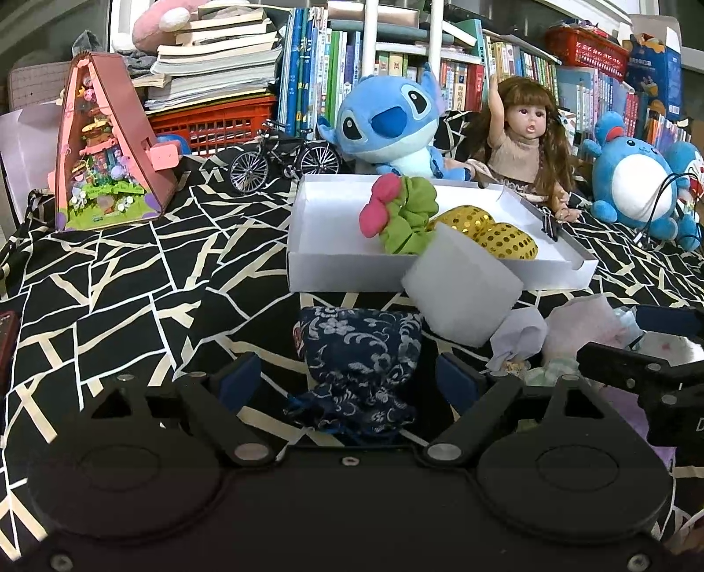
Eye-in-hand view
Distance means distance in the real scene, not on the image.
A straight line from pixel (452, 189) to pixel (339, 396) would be 37.9 centimetres long.
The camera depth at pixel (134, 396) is 7.2 centimetres.
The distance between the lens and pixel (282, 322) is 22.8 centimetres.
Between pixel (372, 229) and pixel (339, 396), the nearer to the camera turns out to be pixel (339, 396).
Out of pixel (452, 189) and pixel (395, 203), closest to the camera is pixel (395, 203).
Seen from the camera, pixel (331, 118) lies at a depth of 50.3 centimetres.
